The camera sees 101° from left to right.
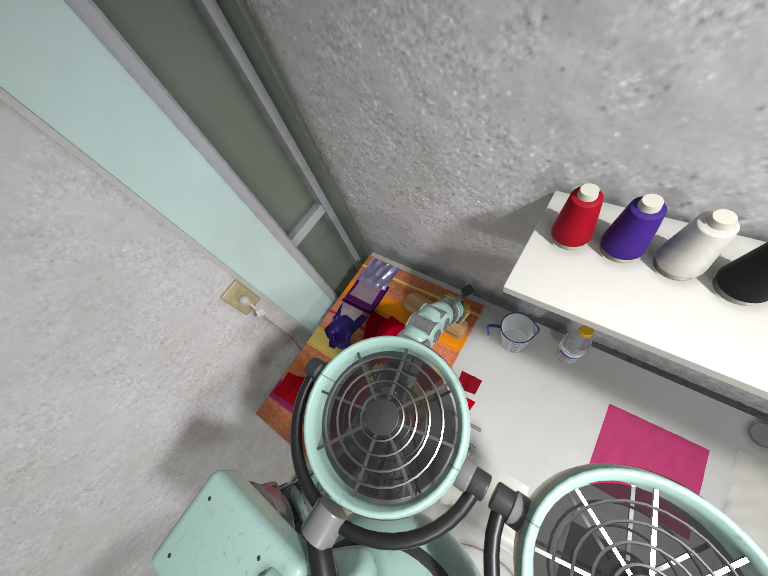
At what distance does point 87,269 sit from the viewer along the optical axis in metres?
0.633

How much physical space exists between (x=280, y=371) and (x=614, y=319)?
1146mm

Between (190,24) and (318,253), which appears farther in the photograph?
(318,253)

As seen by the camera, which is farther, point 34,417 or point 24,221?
point 34,417

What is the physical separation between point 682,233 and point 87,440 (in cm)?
126.3

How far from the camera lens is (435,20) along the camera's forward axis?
0.495 metres

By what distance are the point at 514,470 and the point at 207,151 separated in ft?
3.697

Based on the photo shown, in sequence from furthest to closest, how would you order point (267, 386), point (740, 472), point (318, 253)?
1. point (318, 253)
2. point (267, 386)
3. point (740, 472)

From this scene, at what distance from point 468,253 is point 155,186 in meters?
0.828

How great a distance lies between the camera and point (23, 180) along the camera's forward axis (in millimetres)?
518

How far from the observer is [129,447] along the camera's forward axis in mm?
865

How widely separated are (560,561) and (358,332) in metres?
0.902

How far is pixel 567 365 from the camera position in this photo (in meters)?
0.963

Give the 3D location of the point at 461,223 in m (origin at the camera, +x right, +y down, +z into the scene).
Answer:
(0.219, -0.182, 0.895)

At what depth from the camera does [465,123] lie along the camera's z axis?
618mm

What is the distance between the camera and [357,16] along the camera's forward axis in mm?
561

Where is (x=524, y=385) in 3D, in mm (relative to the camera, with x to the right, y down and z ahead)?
(428, 297, 966)

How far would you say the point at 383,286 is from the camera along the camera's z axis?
123.7cm

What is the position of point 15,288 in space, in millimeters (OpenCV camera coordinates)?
(-651, 1, 560)

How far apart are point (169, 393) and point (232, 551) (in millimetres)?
636

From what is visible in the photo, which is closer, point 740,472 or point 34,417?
point 34,417

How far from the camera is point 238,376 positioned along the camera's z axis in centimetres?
109.9

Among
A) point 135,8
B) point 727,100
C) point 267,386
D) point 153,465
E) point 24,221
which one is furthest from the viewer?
point 267,386
